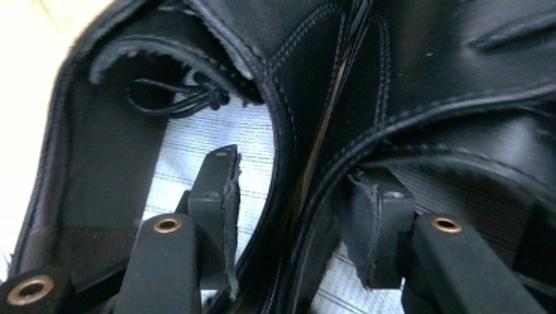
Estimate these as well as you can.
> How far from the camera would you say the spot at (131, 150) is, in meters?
about 0.159 meters
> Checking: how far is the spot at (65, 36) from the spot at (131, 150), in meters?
about 0.119 meters
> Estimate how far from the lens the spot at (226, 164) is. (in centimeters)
about 9.1 centimeters
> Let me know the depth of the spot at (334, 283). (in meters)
about 0.154 meters
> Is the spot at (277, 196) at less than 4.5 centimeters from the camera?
no
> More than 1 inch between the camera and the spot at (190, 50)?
yes
